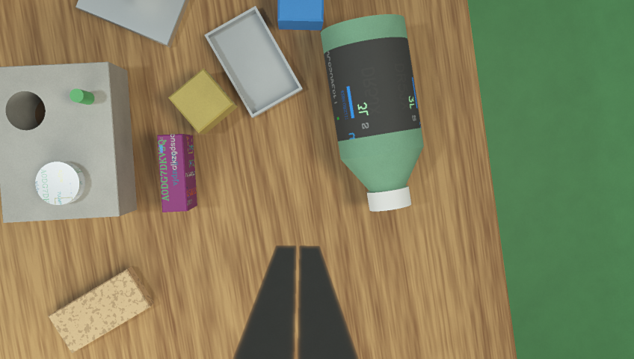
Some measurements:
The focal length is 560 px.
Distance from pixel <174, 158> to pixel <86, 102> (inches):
2.6 in
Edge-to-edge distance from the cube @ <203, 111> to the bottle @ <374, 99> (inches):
2.7 in
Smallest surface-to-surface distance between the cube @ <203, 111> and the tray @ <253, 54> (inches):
0.2 in
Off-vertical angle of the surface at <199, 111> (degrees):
90°
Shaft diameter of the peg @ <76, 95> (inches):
0.3 in
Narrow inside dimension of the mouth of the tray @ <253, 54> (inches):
1.6 in
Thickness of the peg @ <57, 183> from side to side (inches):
1.1 in
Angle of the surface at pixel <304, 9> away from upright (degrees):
90°
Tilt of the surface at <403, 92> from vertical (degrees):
55°
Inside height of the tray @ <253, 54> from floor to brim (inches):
0.3 in
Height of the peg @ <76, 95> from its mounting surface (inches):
0.8 in
